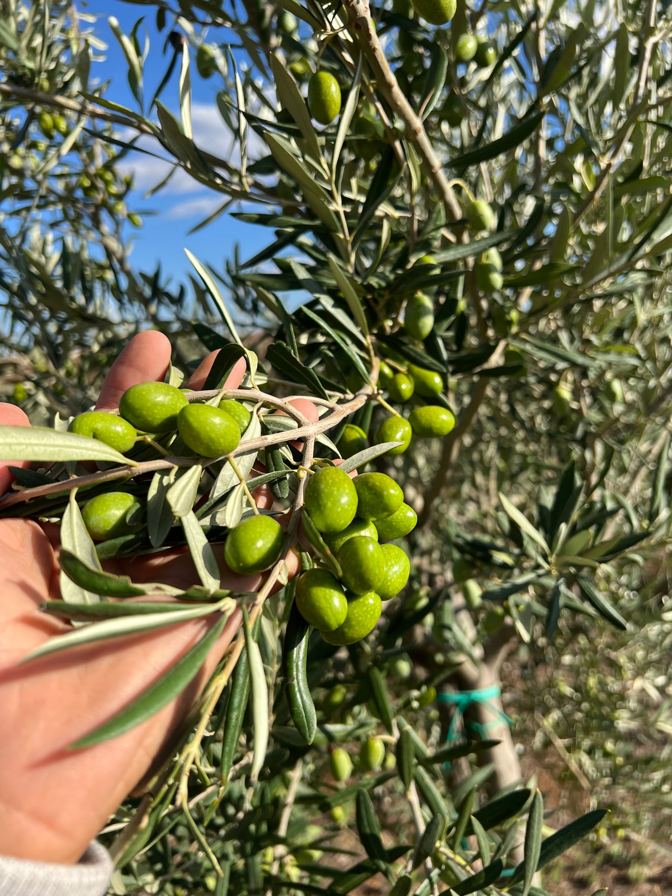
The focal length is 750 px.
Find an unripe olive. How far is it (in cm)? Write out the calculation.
Location: (152, 407)
Edges: (119, 407), (185, 406)
Size in pixels = sqrt((185 - 119)^2 + (407 - 406)^2) = 66 px
Real size ≈ 2.3 cm
Distance = focal length * real size / size in pixels = 750 * 2.3 / 66 = 26.1 cm
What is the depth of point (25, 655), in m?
0.256
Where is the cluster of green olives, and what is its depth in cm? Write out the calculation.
Location: (353, 551)
Edges: (342, 644), (364, 474)
Size in pixels = sqrt((364 - 342)^2 + (644 - 474)^2) = 171 px
Real size ≈ 5.8 cm
Distance = focal length * real size / size in pixels = 750 * 5.8 / 171 = 25.4 cm
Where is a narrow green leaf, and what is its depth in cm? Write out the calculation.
Location: (257, 698)
Edges: (244, 608), (257, 777)
Size in pixels = sqrt((257 - 244)^2 + (777 - 608)^2) = 169 px
Real size ≈ 4.8 cm
Distance = focal length * real size / size in pixels = 750 * 4.8 / 169 = 21.3 cm
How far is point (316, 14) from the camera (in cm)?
29.4
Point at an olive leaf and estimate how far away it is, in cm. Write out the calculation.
Location: (79, 550)
Edges: (73, 488), (81, 603)
Size in pixels = sqrt((81 - 73)^2 + (603 - 488)^2) = 115 px
Real size ≈ 3.6 cm
Distance = focal length * real size / size in pixels = 750 * 3.6 / 115 = 23.5 cm
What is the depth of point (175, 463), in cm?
25.9
